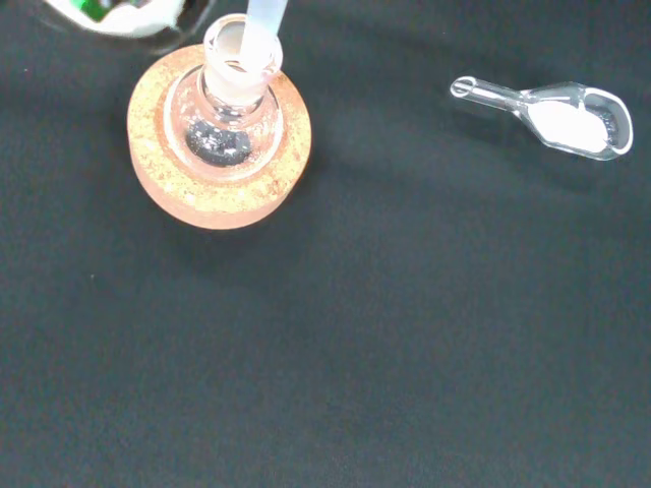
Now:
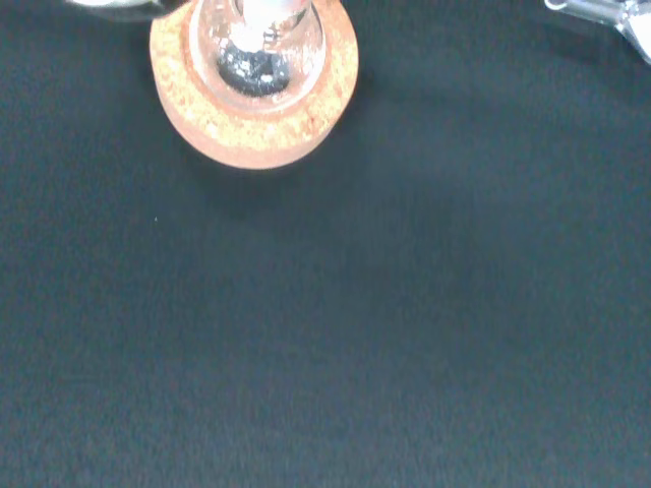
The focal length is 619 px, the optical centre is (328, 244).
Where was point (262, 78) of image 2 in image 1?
[228, 151]
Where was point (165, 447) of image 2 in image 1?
out of view
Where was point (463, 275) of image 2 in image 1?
[406, 328]
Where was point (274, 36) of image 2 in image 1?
[238, 117]
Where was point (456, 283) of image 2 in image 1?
[399, 335]
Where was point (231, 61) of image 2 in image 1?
[199, 137]
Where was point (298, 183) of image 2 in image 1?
[257, 243]
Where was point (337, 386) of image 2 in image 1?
[289, 431]
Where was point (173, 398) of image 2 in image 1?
[134, 441]
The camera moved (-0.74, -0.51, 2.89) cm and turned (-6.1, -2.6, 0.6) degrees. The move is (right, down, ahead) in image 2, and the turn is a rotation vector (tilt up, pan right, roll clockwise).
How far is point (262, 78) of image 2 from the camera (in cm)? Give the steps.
In image 1: (228, 151)
Lens distortion: small
With the camera's turn undone = (228, 151) rotated by (6.1, 2.6, -0.6) degrees = (253, 84)
Parallax in x = 253 - 262 = -9 px, too small to triangulate
Depth by eye ≈ 23.4 cm
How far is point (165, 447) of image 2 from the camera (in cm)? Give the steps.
In image 1: out of view, so can't triangulate
Depth by eye ≈ 24.0 cm
